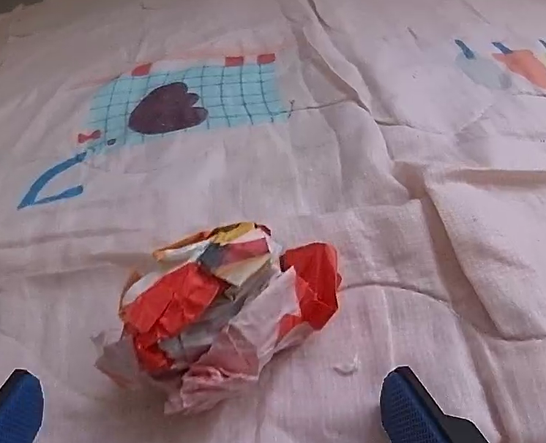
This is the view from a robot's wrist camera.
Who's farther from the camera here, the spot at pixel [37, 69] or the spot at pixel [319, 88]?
spot at pixel [37, 69]
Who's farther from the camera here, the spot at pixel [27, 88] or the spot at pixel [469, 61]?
spot at pixel [27, 88]
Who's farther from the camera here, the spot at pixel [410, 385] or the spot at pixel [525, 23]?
spot at pixel [525, 23]
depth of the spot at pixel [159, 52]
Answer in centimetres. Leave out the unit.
30.5
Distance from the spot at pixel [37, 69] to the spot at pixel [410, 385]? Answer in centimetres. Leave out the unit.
36.5
